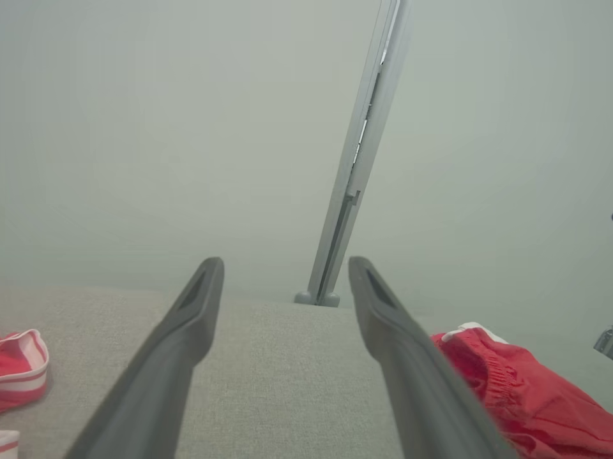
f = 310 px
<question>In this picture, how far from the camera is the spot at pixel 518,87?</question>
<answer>679 mm</answer>
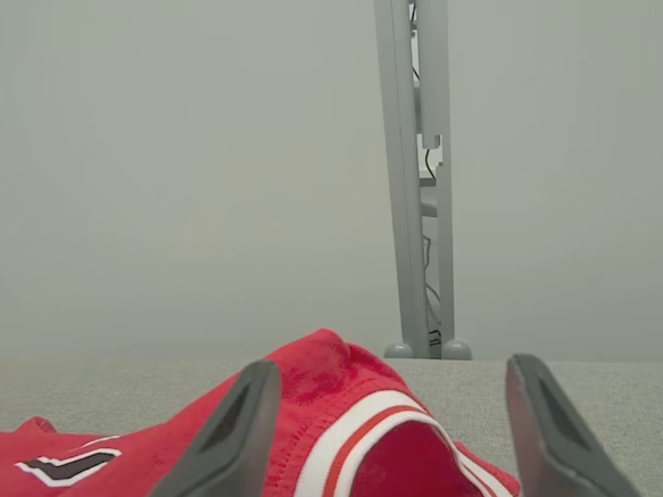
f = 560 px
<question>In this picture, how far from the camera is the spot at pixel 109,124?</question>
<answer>687 mm</answer>
